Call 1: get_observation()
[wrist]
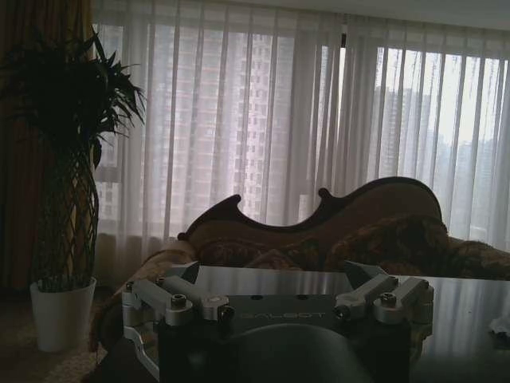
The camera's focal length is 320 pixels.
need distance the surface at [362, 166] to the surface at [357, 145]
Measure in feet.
~0.6 feet
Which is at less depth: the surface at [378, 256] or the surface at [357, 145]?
the surface at [378, 256]
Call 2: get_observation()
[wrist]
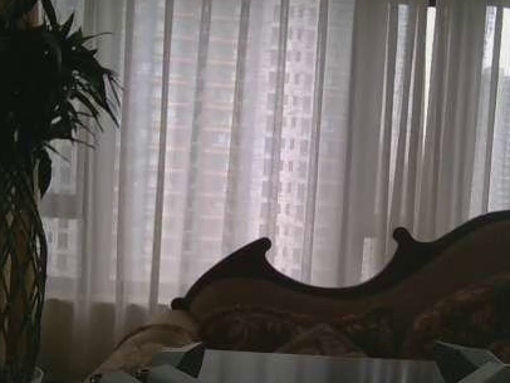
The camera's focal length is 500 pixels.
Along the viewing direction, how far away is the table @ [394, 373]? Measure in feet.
~2.1 feet
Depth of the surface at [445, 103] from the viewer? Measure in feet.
~8.5 feet
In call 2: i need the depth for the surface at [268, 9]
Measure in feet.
~8.4 feet
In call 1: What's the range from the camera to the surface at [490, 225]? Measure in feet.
~8.9 feet
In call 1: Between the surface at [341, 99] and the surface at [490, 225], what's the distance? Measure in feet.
~5.6 feet
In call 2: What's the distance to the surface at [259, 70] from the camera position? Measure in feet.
~8.4 feet
